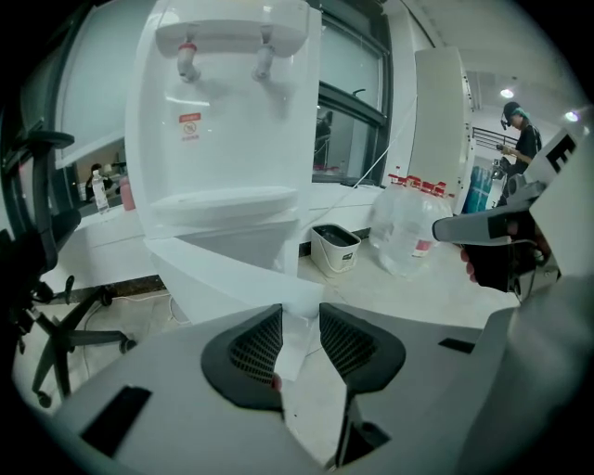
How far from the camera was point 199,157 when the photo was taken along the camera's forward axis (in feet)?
0.565

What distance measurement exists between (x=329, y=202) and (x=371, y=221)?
44.3cm

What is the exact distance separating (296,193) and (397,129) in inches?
57.38

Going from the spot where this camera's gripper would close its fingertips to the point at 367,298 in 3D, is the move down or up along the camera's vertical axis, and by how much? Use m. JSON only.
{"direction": "down", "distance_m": 0.216}

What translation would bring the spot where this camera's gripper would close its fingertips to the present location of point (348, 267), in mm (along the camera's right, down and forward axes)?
(236, 94, 540)

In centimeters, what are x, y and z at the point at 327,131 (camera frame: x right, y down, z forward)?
(27.4, -101.0, 113.1)

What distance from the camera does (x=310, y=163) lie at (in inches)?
8.74

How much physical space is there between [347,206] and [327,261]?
38.1 cm

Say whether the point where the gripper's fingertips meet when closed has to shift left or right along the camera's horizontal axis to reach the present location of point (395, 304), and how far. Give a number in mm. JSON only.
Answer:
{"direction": "right", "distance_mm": 426}

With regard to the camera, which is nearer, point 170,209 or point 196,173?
point 170,209

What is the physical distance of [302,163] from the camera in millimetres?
216

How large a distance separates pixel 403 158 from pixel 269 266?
140.1 cm

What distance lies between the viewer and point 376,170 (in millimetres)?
1222

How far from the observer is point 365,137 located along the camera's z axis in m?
1.199

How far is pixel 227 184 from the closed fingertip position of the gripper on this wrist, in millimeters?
214

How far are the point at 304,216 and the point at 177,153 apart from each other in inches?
9.54

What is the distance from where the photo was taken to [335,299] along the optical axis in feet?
1.808

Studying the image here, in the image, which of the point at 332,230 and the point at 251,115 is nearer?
the point at 251,115

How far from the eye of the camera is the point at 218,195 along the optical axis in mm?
185

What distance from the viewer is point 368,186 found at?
1.102m

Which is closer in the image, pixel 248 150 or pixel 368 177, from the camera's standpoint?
pixel 248 150

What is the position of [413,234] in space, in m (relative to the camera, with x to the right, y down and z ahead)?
(0.563, -0.015, 0.574)

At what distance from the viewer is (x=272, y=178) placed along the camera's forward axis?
23.4 centimetres

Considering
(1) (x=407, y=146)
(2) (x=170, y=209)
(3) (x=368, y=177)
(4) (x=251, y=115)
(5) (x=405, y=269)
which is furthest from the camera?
(3) (x=368, y=177)

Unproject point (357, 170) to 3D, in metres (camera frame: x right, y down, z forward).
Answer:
(0.661, -0.748, 1.402)

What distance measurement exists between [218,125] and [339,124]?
54.99 inches

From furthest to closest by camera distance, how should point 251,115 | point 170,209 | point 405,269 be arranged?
point 405,269 > point 251,115 > point 170,209
